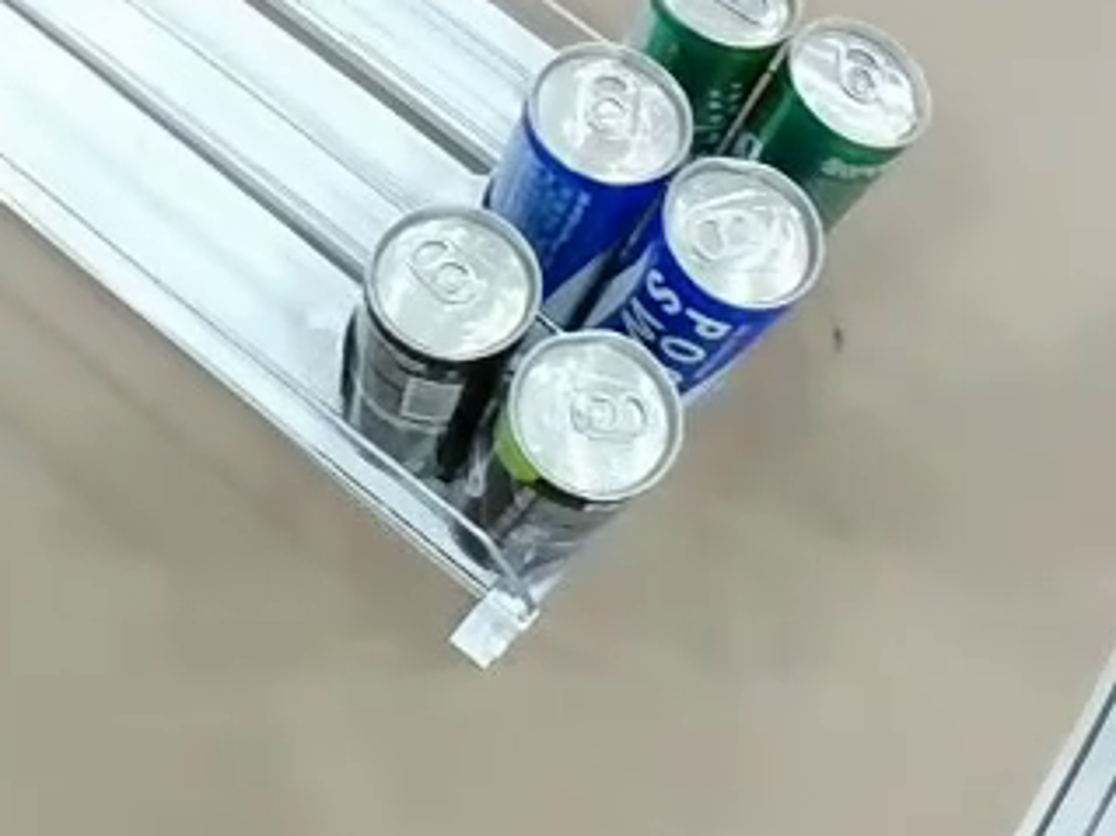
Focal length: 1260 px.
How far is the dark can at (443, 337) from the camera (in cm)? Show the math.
True size ≈ 4.5 cm
Edges: (362, 295), (498, 366)
Apparent size = √((498 − 362)² + (366 − 295)²) = 153 px
Depth = focal length × true size / apparent size = 1260 × 4.5 / 153 = 37.1 cm
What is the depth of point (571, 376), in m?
0.361
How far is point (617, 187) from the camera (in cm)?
36.4
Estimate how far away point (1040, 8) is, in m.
0.597
